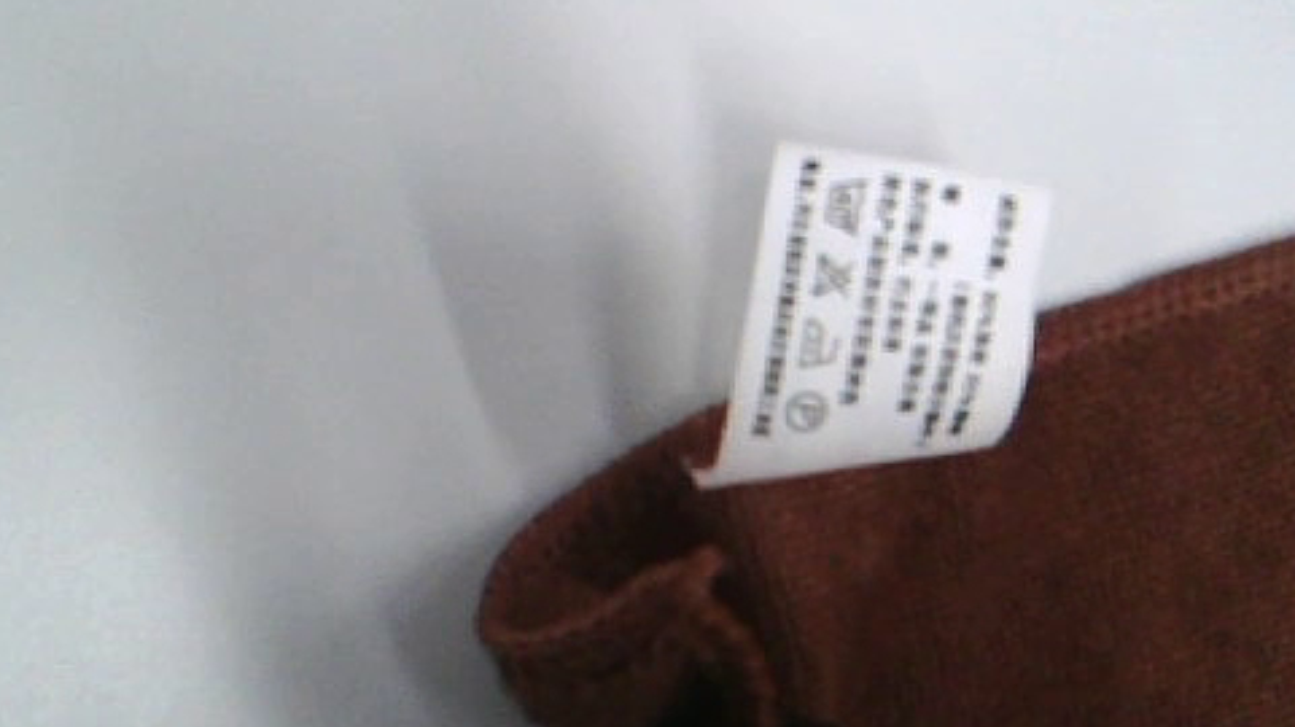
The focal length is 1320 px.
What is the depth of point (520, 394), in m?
0.120
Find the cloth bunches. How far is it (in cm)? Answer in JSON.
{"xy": [604, 642], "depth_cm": 11.3}
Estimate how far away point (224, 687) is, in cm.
11.3
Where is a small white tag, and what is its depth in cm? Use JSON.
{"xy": [876, 319], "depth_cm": 11.5}
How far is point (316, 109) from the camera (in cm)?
11.7
